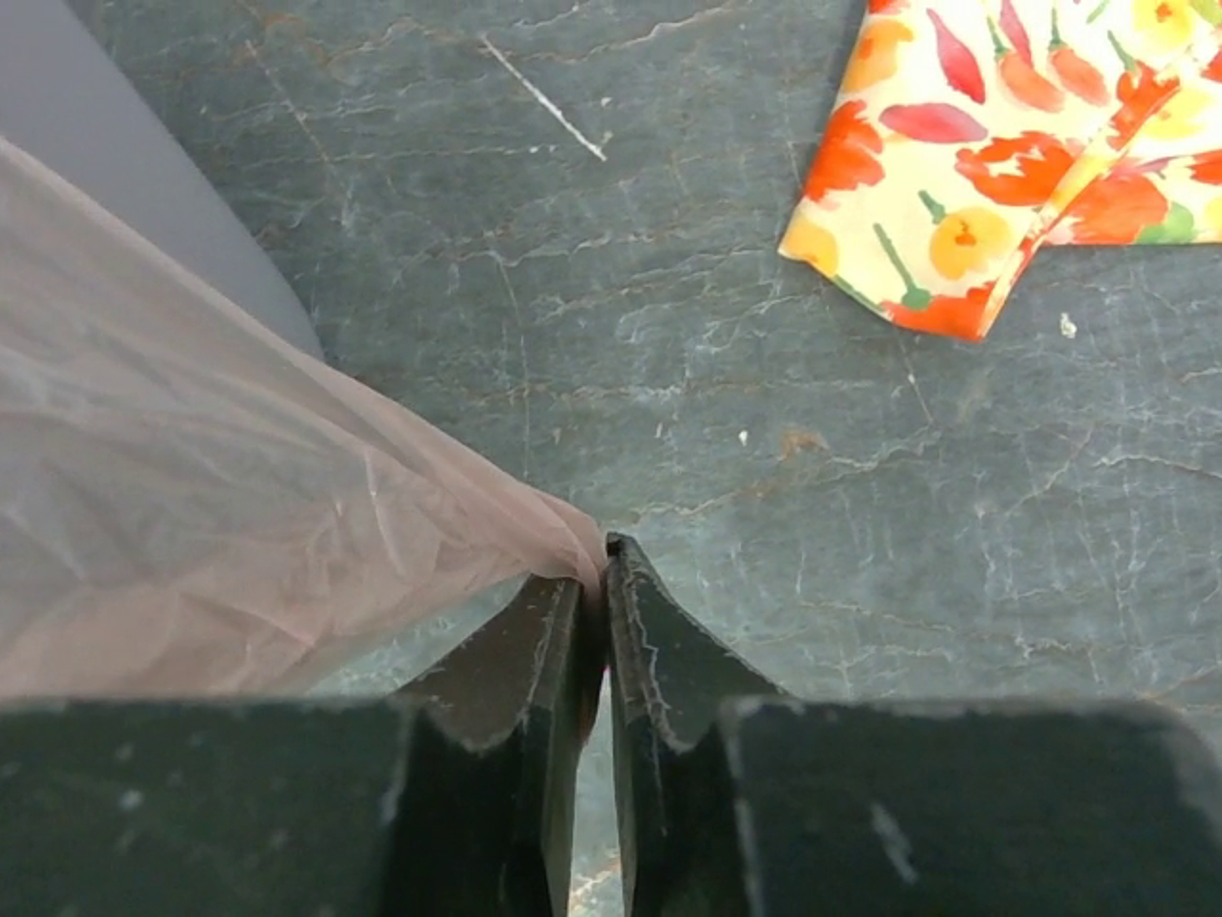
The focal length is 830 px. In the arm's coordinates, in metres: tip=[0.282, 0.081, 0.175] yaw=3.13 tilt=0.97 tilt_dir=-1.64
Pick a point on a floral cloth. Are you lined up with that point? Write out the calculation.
Floral cloth: at (1135, 134)
Where the gripper would land, going straight down: (564, 539)
Error right in the picture ~ 0.220 m
Error up in the picture ~ 0.157 m
Picture right, in the arm's axes = (cos(yaw), sin(yaw)) = (cos(3.13), sin(3.13)) = (-1.000, 0.012)
Picture up, in the arm's axes = (-sin(yaw), cos(yaw)) = (-0.012, -1.000)
Move = error right * picture right + error up * picture up = 0.220 * (-1.000, 0.012) + 0.157 * (-0.012, -1.000) = (-0.222, -0.154) m
New position = tip + move = (0.282, 0.081) + (-0.222, -0.154) = (0.060, -0.073) m
Distance to move = sqrt((-0.222)**2 + (-0.154)**2) = 0.270 m
Lined up (within 0.02 m)? 0.270 >= 0.02, so no
